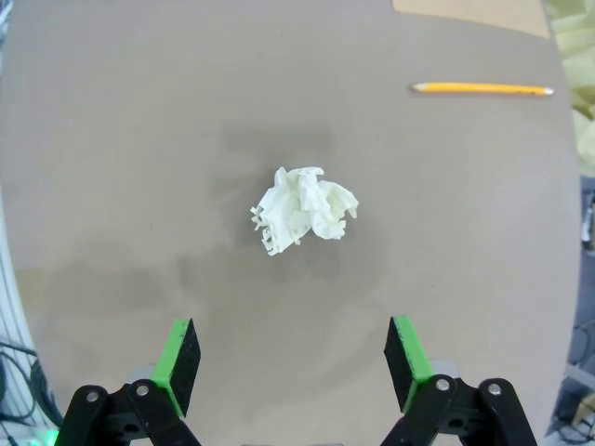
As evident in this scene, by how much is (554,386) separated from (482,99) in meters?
0.374

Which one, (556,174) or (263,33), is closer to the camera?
(263,33)

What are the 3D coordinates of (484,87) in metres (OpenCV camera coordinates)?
(0.168, -0.130, 0.252)

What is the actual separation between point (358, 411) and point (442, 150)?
9.70 inches

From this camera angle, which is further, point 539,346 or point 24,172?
point 539,346

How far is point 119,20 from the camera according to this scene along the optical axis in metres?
0.218

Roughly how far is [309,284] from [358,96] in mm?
154

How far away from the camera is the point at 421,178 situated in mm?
261

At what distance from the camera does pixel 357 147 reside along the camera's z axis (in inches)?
9.95

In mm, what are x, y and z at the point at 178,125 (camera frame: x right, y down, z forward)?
(-90, -80, 236)

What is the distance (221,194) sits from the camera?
0.246 m

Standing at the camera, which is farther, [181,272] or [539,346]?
[539,346]

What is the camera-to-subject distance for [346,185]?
0.838 ft

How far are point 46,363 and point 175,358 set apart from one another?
0.848 ft

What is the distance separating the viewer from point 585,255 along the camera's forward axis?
136.2 cm

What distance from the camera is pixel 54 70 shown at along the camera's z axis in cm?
21.5

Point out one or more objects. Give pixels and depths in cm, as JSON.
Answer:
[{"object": "ball", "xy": [302, 209], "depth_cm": 23.2}]

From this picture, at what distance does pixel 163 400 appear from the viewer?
0.279 feet
